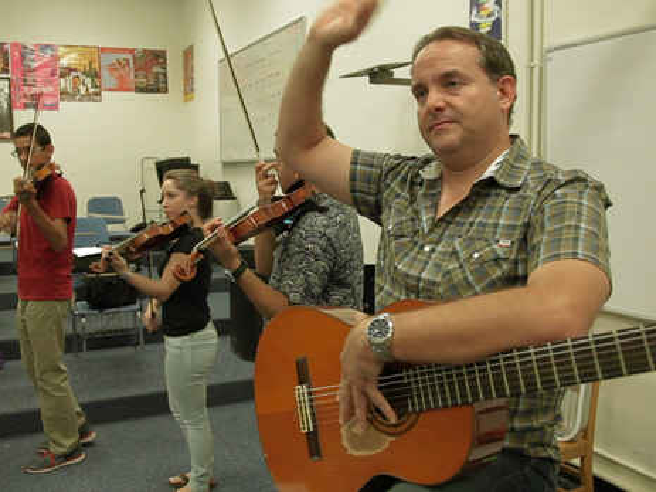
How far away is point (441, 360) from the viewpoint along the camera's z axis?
99 centimetres

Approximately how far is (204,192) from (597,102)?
1809mm

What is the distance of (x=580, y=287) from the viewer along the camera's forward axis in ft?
3.07

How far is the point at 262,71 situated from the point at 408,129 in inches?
111

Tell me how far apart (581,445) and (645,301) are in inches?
25.5

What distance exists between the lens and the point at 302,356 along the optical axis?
1436mm

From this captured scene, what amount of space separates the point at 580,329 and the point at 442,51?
0.63 metres

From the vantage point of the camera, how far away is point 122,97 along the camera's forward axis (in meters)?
9.02

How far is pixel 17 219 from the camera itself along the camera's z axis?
3.51 meters

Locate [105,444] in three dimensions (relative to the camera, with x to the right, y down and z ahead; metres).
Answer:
(-1.36, 1.21, 3.68)

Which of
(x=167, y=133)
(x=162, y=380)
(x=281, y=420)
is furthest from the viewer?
(x=167, y=133)

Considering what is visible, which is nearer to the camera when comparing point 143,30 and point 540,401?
point 540,401

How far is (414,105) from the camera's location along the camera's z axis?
13.0ft

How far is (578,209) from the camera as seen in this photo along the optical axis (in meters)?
1.04

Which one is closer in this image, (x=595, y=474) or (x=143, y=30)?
(x=595, y=474)

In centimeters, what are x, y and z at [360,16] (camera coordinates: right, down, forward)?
(6, -45, 118)

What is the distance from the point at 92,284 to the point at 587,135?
3683mm

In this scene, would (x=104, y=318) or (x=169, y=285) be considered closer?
(x=169, y=285)

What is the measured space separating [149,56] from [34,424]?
264 inches

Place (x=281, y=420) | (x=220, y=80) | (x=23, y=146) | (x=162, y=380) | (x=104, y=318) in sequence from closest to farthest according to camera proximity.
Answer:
(x=281, y=420), (x=23, y=146), (x=162, y=380), (x=104, y=318), (x=220, y=80)

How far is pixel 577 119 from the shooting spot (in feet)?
9.00

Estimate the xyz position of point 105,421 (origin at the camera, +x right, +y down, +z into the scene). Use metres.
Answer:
(-1.49, 1.17, 4.02)

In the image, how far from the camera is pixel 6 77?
827 cm
